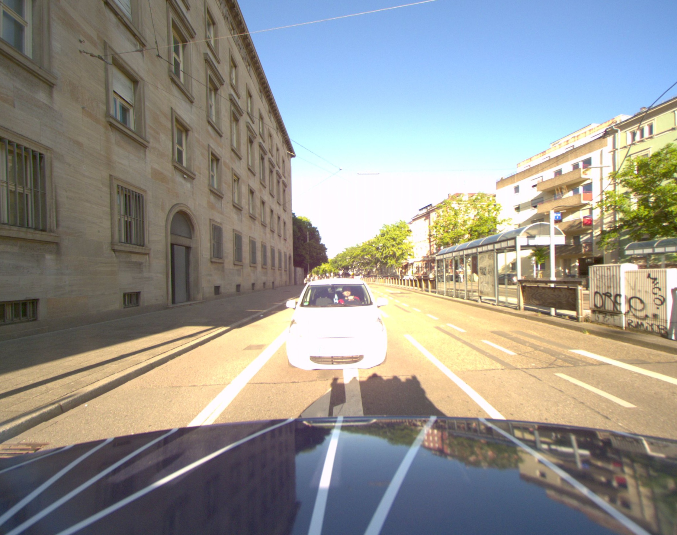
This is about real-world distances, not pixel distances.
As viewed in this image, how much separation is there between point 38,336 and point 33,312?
60 centimetres

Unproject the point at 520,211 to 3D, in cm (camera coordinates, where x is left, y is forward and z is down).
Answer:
(-2606, 3954, -797)

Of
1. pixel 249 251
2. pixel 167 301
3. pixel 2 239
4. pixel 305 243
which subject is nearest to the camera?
pixel 2 239

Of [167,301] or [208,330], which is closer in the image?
[208,330]

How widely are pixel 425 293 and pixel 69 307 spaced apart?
18.1 metres

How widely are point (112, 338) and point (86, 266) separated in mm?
2630

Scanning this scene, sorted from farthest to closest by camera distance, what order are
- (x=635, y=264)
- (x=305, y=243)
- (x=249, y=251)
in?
(x=305, y=243) → (x=635, y=264) → (x=249, y=251)

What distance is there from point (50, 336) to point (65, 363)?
9.38 feet

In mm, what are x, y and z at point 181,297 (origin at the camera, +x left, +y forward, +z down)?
(7475, 13116, 1434)

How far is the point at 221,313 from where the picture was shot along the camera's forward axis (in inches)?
469

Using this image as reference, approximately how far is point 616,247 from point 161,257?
33.5m

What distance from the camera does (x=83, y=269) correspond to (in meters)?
7.97

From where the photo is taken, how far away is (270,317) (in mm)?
11486

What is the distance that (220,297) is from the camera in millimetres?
16570

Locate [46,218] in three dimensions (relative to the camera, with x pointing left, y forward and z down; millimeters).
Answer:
(7358, 7043, -1208)

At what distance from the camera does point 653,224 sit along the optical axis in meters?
20.9

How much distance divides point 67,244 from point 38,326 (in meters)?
2.21

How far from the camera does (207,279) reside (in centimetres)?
1524

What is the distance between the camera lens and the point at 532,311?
389 inches

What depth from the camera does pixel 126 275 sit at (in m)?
9.54

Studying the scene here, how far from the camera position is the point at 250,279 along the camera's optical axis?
2216cm

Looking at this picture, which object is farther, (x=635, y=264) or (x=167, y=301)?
(x=635, y=264)

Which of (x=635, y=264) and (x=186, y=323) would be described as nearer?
(x=186, y=323)
